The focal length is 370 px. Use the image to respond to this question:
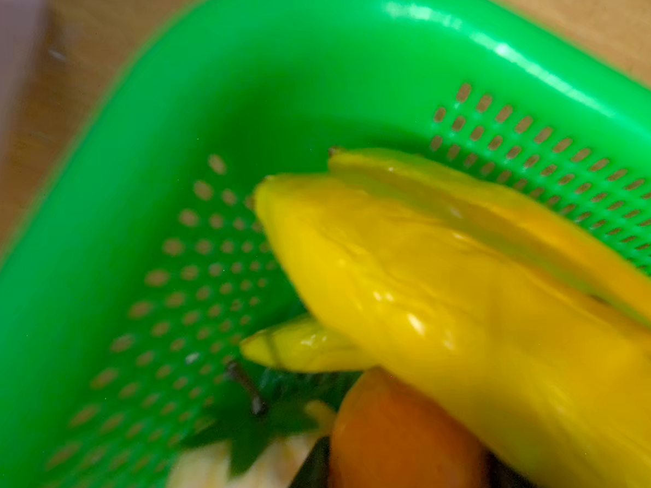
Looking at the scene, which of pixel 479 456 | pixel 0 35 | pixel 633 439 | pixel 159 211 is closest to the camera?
pixel 633 439

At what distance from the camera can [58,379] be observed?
0.269 ft

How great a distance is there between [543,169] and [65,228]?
12.7 cm

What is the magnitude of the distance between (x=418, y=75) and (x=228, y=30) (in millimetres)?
49

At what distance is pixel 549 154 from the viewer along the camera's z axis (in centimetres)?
10.6

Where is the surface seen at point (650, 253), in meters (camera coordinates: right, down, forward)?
(0.130, 0.004, 0.122)

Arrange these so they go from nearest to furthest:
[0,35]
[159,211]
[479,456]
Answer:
[479,456]
[159,211]
[0,35]

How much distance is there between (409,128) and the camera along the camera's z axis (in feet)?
0.391

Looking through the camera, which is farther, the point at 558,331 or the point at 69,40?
the point at 69,40

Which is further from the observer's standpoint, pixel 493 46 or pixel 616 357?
pixel 493 46

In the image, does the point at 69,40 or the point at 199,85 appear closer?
the point at 199,85

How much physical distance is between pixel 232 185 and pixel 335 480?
74 millimetres

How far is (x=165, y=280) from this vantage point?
100mm

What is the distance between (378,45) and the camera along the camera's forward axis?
0.097m

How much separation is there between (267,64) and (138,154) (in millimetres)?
36

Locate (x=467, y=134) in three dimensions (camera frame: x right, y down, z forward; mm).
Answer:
(47, -34, 114)

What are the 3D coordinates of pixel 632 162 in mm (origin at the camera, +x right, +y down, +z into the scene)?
(94, -24, 95)

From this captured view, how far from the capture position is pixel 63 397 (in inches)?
3.29

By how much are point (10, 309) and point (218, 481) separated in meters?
0.068

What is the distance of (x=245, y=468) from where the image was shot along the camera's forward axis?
11.3cm

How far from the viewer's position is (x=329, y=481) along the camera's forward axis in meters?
0.077

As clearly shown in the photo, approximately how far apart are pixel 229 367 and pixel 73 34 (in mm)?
163

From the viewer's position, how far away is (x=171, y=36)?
9.2 centimetres
